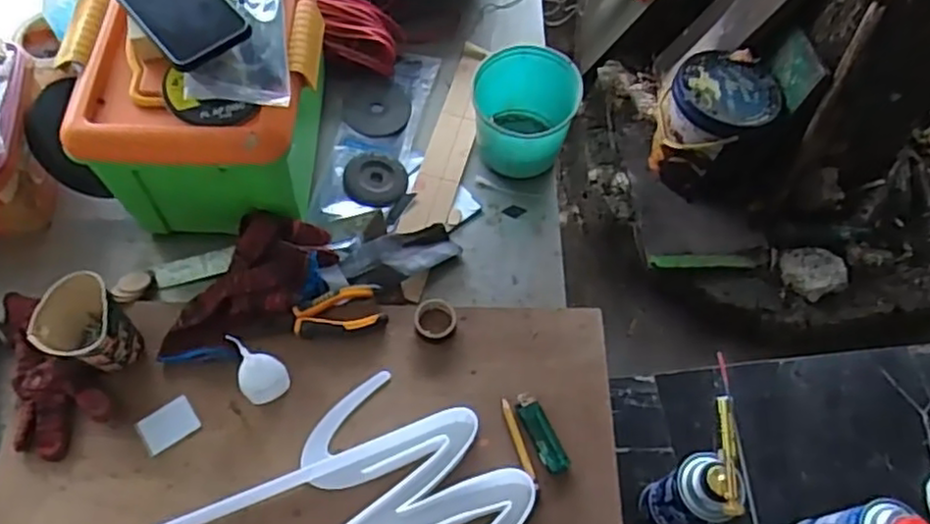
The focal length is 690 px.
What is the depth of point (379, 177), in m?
0.833
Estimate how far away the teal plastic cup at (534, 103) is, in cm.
83.1
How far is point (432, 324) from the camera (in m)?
0.720
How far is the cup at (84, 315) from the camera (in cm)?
67.4
